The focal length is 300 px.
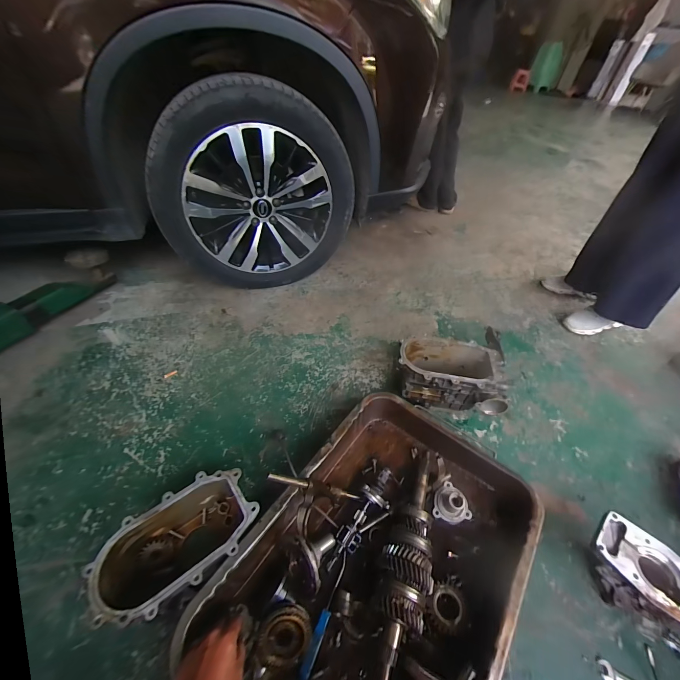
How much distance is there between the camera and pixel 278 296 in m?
1.199

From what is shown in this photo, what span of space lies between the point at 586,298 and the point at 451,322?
516mm

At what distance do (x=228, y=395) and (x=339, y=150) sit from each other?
830mm

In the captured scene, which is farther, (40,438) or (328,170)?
(328,170)

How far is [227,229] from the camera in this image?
1.097 meters

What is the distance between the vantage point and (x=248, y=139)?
2.800 ft

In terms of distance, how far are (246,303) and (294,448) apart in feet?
2.032

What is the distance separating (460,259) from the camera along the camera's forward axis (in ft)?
4.691

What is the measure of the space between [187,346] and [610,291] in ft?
4.833

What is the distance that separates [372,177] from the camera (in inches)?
40.36

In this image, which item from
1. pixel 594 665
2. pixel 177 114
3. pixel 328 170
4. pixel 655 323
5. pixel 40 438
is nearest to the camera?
pixel 594 665

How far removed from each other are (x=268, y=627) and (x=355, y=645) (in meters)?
0.157

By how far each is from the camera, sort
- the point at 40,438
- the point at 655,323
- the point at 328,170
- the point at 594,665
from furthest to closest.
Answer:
1. the point at 655,323
2. the point at 328,170
3. the point at 40,438
4. the point at 594,665

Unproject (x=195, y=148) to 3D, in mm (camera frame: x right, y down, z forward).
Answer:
(-397, -527, 828)

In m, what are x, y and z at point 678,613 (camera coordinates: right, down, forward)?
(0.570, 0.459, 0.507)

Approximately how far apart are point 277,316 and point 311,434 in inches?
19.26

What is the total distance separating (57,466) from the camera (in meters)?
0.676

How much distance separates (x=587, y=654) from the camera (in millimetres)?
538

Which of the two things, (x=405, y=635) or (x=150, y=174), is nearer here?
(x=405, y=635)

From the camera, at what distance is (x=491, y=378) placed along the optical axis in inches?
30.57

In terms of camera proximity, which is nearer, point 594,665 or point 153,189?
point 594,665

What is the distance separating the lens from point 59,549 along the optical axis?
596 millimetres

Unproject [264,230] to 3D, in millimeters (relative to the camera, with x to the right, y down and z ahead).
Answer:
(-266, -387, 1063)
